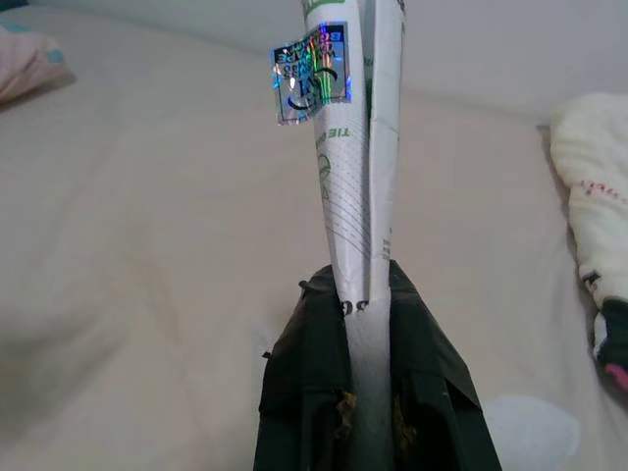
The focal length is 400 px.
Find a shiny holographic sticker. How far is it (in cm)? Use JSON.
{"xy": [310, 68], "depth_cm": 9.3}
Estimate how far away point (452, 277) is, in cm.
46.9
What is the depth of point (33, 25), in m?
0.880
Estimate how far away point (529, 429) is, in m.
0.352
